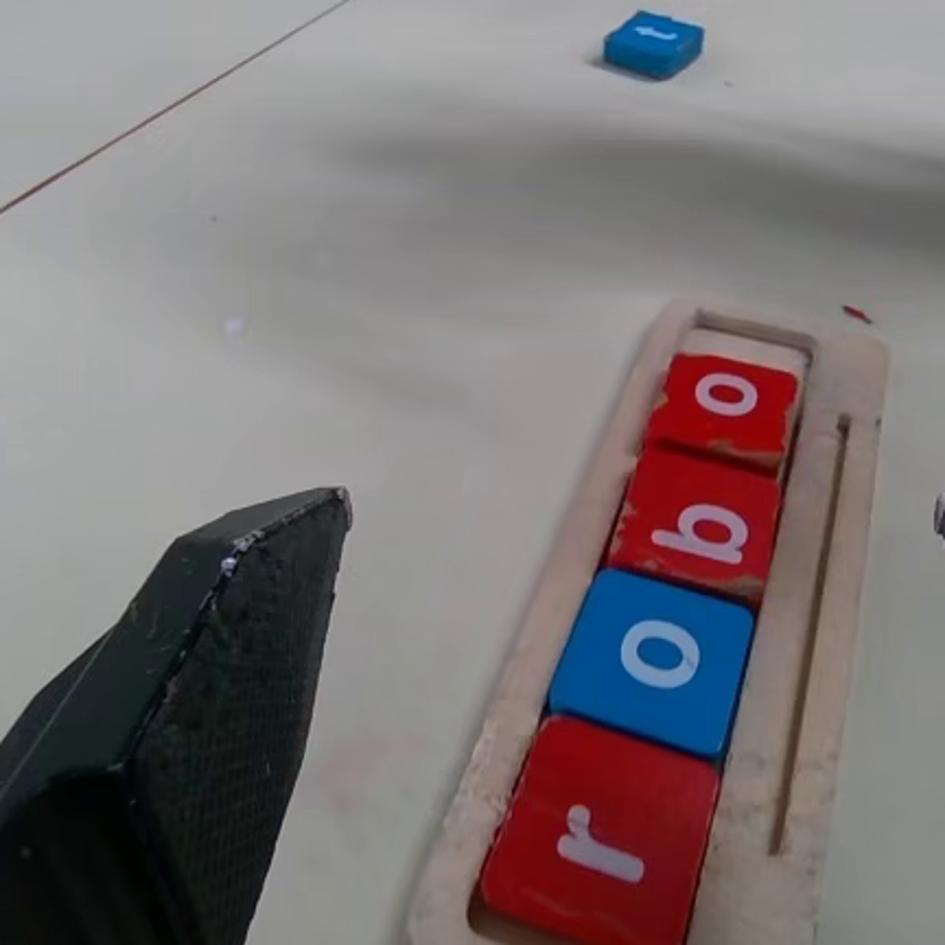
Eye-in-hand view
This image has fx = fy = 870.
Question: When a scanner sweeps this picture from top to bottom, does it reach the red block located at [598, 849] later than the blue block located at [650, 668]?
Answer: yes

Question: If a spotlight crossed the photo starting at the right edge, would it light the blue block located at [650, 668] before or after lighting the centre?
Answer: before

